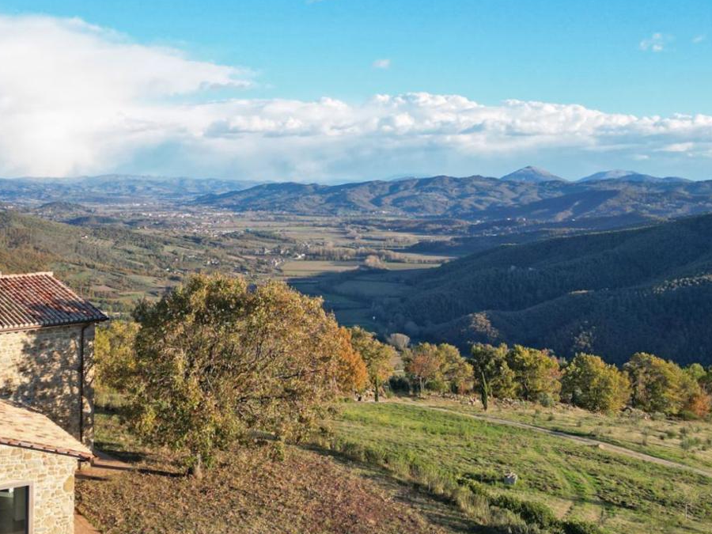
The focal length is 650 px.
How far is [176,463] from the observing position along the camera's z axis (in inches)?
888

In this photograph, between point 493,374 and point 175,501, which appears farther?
point 493,374

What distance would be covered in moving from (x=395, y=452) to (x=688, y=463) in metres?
16.0

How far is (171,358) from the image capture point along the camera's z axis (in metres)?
19.1

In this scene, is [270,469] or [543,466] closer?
[270,469]

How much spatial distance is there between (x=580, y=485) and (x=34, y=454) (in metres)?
21.8

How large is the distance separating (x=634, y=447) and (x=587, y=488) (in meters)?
10.8

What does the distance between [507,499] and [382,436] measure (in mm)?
9772

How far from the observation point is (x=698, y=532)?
24475 mm

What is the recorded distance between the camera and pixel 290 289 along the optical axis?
22866mm

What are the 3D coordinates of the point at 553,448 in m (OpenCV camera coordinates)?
(9.31, 8.87, 34.40)

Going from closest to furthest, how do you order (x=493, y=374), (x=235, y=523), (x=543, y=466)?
(x=235, y=523), (x=543, y=466), (x=493, y=374)

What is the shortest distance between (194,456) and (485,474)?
39.2 feet

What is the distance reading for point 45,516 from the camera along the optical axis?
15.0m

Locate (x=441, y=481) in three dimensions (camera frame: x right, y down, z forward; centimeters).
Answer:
(280, 750, 2387)

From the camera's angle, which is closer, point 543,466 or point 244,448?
point 244,448

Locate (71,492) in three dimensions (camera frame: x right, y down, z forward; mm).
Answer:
(-7126, 5692, 15417)

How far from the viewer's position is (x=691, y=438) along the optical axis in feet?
137

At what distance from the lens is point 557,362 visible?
6886 centimetres

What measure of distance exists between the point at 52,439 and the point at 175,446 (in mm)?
3962

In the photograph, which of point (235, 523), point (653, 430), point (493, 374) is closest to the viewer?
point (235, 523)

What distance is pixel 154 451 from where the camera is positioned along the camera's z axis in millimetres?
23885

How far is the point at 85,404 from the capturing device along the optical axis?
67.9ft
